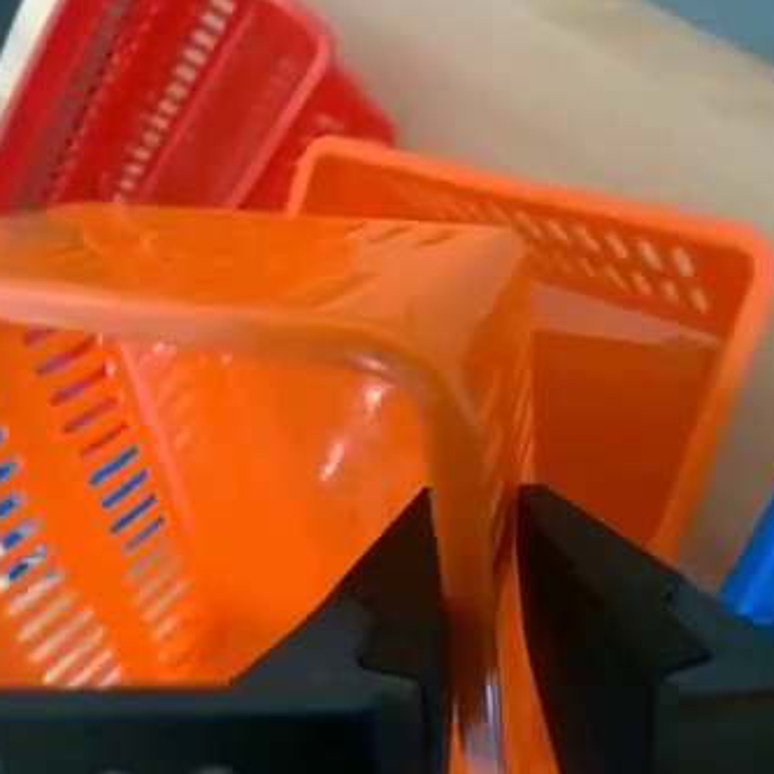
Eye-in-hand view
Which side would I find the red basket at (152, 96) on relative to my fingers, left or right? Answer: left
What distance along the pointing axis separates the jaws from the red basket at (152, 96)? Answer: 203mm
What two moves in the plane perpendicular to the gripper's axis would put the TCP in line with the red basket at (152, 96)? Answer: left by 109mm, up by 63mm
